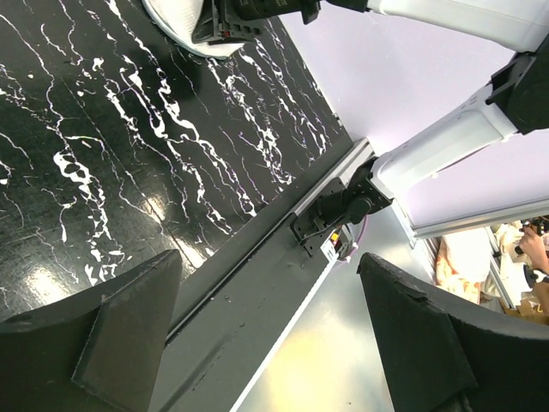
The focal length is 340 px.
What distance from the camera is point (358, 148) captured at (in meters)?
0.82

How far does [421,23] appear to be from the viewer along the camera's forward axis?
674 mm

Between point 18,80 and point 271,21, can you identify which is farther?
point 271,21

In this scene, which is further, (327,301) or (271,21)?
(271,21)

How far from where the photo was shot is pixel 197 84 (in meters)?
0.52

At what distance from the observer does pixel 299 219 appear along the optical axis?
0.59 m

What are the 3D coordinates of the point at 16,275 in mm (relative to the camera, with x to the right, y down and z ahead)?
(-244, 63, 312)

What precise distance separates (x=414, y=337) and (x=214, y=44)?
1.808 feet

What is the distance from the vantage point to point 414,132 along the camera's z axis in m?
0.80

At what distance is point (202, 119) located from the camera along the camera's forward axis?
513 mm

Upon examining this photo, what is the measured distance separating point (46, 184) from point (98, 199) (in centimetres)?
5.1

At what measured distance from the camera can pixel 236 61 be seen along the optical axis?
60.1cm

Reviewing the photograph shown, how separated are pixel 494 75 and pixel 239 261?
40.8 centimetres

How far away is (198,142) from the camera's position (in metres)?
0.50

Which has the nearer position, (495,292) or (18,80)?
(18,80)

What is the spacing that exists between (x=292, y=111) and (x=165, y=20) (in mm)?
285

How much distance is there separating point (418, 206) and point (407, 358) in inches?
33.71

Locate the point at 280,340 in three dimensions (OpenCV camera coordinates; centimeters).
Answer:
(0.8, 19.7, 50.2)

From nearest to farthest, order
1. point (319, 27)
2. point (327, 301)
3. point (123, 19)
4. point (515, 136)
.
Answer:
1. point (123, 19)
2. point (327, 301)
3. point (515, 136)
4. point (319, 27)

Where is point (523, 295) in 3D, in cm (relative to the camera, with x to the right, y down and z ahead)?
(96.7, 33.7, 128.9)

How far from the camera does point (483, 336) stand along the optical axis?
6.4cm

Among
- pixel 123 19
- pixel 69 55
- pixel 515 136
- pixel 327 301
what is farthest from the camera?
pixel 515 136

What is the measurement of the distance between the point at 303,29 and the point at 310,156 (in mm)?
324
